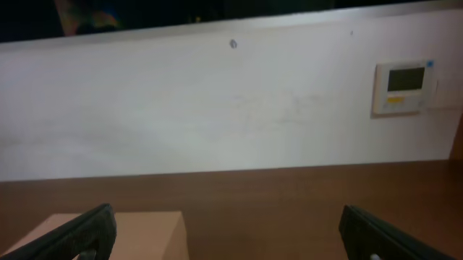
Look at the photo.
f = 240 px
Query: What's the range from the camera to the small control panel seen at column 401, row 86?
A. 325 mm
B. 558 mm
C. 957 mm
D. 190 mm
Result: B
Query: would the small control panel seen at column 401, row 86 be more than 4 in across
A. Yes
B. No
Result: A
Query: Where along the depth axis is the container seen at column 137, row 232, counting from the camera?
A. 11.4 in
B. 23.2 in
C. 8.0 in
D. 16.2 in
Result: A
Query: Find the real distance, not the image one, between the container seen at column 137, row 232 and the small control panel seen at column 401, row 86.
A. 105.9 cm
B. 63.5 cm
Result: B
